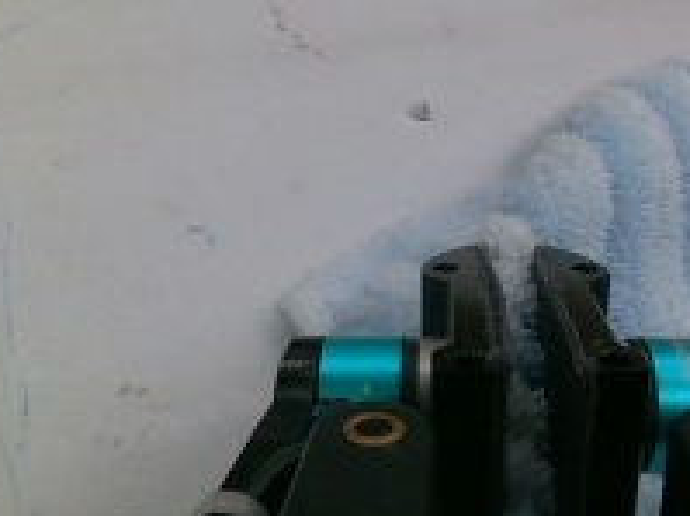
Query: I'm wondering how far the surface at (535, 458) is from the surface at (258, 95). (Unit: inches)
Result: 4.6 inches or so.
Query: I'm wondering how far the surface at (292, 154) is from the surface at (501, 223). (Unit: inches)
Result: 1.9 inches or so.
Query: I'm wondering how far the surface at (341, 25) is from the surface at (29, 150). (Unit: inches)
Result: 3.2 inches or so.
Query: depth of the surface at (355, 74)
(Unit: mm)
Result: It's roughly 183 millimetres from the lens.
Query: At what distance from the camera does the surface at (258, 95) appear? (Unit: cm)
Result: 17.8 centimetres.
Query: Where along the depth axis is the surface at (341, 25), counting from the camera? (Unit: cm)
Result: Depth: 19.6 centimetres.
